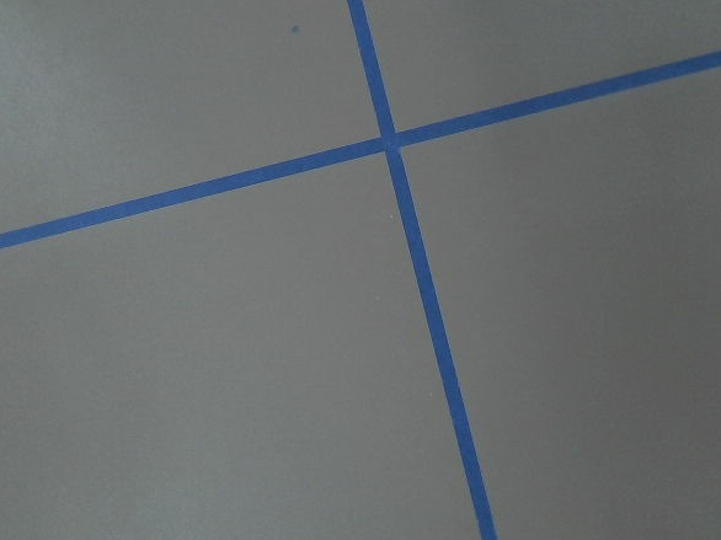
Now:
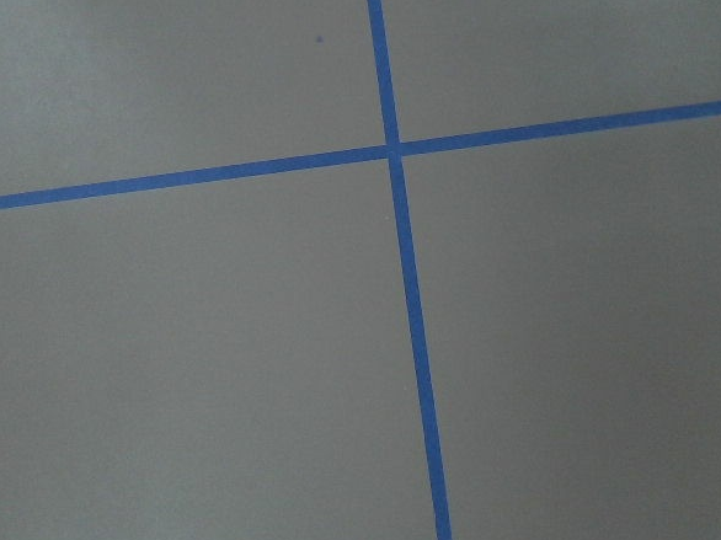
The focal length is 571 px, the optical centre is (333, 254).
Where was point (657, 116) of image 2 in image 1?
[669, 71]
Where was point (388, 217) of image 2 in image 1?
[392, 214]
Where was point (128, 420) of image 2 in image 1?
[145, 460]
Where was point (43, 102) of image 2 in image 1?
[5, 134]
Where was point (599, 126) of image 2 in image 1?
[608, 89]
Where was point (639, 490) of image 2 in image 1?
[685, 468]
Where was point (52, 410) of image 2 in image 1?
[64, 459]
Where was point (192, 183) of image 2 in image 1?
[178, 203]
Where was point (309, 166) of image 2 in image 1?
[301, 170]
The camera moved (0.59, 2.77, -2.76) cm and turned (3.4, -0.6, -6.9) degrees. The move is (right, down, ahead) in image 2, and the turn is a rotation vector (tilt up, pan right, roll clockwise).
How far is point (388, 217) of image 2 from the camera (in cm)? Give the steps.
Match in image 1: (392, 214)
Lens distortion: small
Corrected for the turn = (392, 214) rotated by (-3.4, 0.6, 6.9) degrees = (400, 256)
Parallax in y = 256 − 217 = 39 px
Pixels from centre = 256 − 254 = 2 px
Depth = (focal length × move down − pixels from centre × move ahead) ÷ parallax = (571 × 2.77 − 2 × (-2.76)) ÷ 39 = (1581.67 − (-5.52)) ÷ 39 = 1587.19 ÷ 39 = 40.7 cm
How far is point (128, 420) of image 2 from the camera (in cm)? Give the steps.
Match in image 1: (145, 460)
Lens distortion: small
Corrected for the turn = (145, 460) rotated by (-3.4, 0.6, 6.9) degrees = (122, 474)
Parallax in y = 474 − 420 = 54 px
Pixels from centre = 474 − 254 = 220 px
Depth = (focal length × move down − pixels from centre × move ahead) ÷ parallax = (571 × 2.77 − 220 × (-2.76)) ÷ 54 = (1581.67 − (-607.2)) ÷ 54 = 2188.87 ÷ 54 = 40.5 cm
